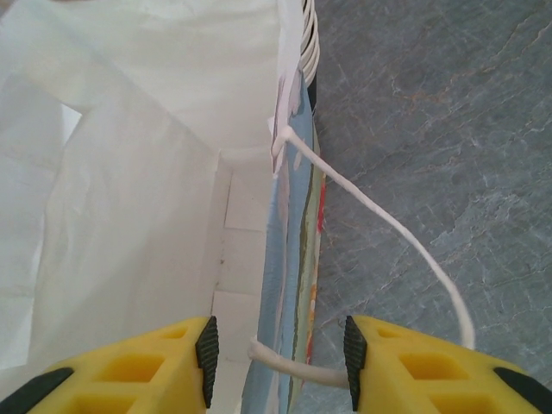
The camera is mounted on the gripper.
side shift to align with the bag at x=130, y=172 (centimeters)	left by 10
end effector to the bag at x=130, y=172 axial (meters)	0.15
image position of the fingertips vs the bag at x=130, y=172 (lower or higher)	lower
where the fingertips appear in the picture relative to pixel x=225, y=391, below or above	above
